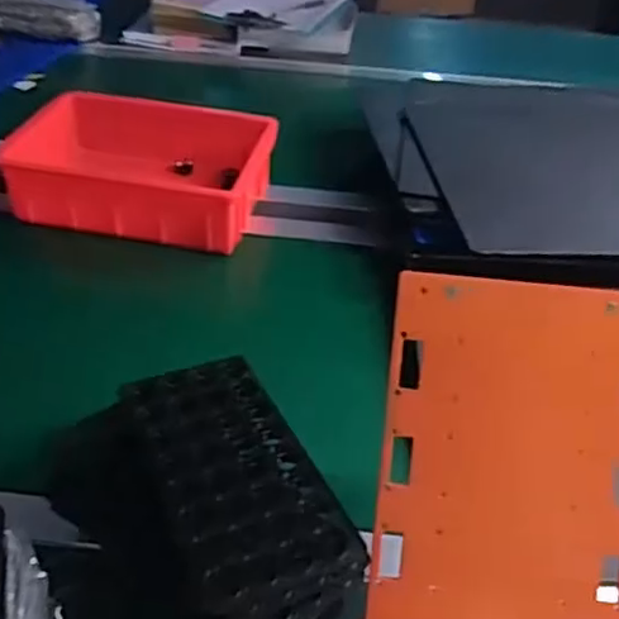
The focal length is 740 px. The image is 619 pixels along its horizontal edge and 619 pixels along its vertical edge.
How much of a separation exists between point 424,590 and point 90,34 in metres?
1.10

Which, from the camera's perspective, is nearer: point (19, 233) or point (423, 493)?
point (423, 493)

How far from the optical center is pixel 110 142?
0.95 m

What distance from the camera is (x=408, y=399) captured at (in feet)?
1.49

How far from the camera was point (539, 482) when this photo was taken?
45.4 cm

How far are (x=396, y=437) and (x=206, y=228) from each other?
433 mm

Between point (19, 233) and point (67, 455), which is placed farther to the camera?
point (19, 233)

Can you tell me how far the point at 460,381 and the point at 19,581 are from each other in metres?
0.30

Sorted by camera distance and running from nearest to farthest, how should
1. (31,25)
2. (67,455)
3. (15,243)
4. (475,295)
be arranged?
1. (475,295)
2. (67,455)
3. (15,243)
4. (31,25)

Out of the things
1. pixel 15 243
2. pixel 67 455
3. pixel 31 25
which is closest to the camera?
pixel 67 455

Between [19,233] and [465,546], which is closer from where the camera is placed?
[465,546]

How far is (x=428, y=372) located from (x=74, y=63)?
994 millimetres

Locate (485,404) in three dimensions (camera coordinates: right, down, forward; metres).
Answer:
(0.107, 0.058, 0.451)

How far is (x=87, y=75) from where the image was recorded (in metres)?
1.23

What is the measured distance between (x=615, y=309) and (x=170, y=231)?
522 millimetres

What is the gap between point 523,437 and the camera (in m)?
0.45

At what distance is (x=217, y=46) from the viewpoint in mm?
1249

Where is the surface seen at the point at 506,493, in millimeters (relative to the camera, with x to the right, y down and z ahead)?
(121, 113, 454)

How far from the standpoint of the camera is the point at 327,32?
4.103 feet

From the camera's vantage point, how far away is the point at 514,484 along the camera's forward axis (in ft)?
1.49

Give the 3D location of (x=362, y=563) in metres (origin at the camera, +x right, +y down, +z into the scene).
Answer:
(0.033, 0.160, 0.462)

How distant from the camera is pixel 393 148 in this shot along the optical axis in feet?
2.86

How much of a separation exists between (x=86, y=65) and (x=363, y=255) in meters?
0.66
